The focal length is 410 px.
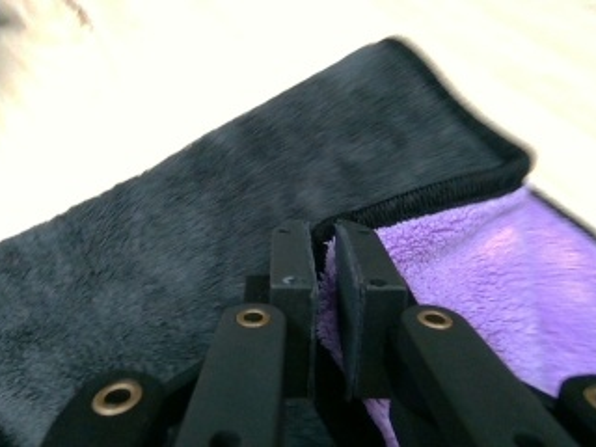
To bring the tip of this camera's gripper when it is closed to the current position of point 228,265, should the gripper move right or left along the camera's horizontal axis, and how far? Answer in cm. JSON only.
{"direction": "left", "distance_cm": 2.7}

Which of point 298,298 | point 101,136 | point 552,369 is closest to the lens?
point 298,298

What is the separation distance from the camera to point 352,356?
0.262ft

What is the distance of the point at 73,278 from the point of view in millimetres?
127

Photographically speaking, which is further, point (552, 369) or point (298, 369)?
point (552, 369)

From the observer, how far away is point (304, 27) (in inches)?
8.79

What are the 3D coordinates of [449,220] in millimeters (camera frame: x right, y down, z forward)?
(53, -1, 143)

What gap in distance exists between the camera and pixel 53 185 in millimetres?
167

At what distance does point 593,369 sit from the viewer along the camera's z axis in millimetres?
123

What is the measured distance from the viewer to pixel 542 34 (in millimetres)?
217

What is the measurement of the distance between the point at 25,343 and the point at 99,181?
3.05 inches

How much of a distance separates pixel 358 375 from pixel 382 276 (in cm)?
2.0

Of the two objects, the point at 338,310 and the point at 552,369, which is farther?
the point at 552,369

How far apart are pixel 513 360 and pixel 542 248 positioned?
4.4cm

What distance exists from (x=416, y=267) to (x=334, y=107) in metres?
0.072

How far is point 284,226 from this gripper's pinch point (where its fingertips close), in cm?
1.0

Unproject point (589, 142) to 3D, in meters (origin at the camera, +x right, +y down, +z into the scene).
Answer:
(0.123, -0.034, 0.175)

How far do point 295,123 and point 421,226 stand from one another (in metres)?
0.061

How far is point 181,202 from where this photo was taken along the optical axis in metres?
0.140

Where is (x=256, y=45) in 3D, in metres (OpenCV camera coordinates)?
(-0.023, -0.095, 0.215)

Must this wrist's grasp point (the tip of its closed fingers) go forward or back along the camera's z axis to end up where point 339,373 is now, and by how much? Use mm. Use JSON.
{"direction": "back", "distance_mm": 22}

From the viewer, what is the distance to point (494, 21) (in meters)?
0.224

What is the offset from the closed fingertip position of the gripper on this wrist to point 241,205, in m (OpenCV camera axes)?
(-0.024, -0.013, 0.030)

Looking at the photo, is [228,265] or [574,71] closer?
[228,265]

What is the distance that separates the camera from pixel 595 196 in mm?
160

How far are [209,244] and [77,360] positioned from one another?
5.1cm

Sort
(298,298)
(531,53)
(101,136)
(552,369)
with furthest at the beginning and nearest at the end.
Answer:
1. (531,53)
2. (101,136)
3. (552,369)
4. (298,298)
